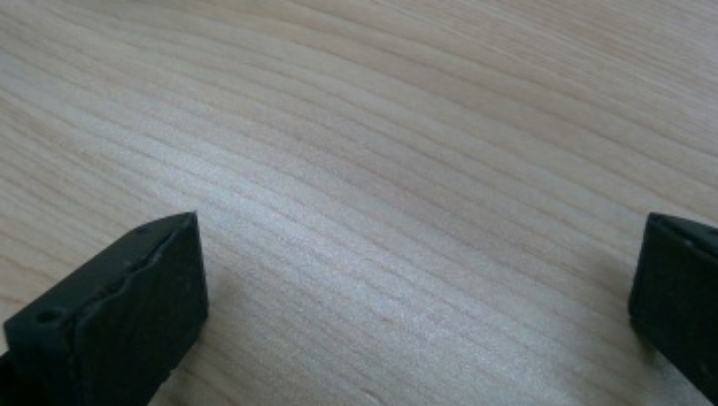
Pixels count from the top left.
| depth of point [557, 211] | 0.103 m |
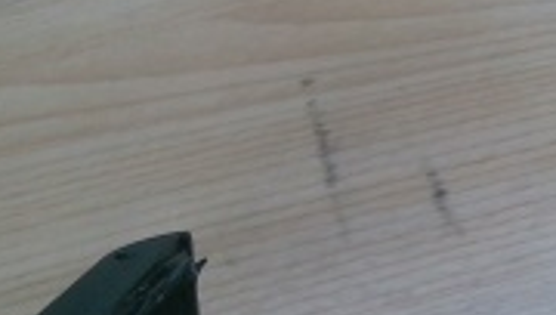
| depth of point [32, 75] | 0.177 m |
